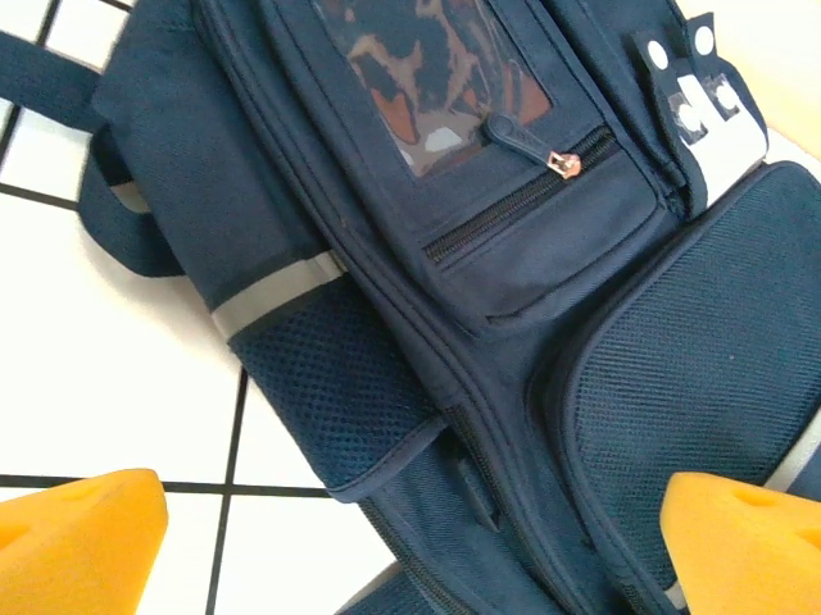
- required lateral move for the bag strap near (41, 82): left
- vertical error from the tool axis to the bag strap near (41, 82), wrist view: up 65 mm
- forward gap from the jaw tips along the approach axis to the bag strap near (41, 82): 139 mm
